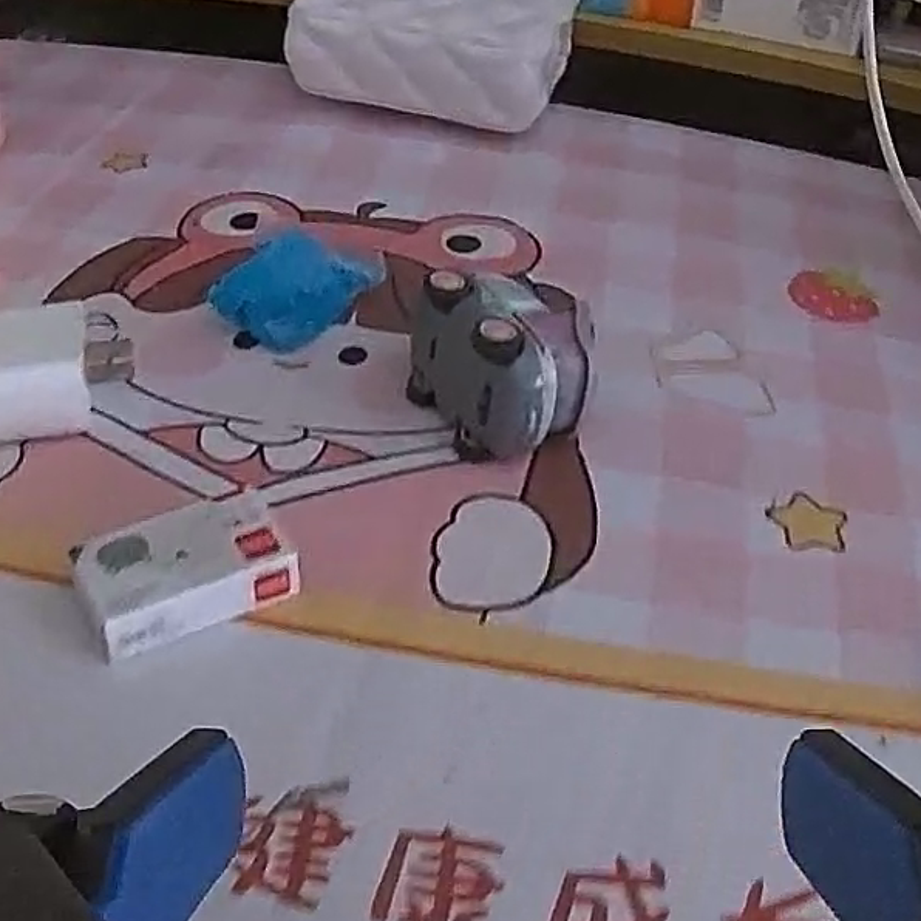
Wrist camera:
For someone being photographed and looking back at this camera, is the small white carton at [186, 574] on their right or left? right
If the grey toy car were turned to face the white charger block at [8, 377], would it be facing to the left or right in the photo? left
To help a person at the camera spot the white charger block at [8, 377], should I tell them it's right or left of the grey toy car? left
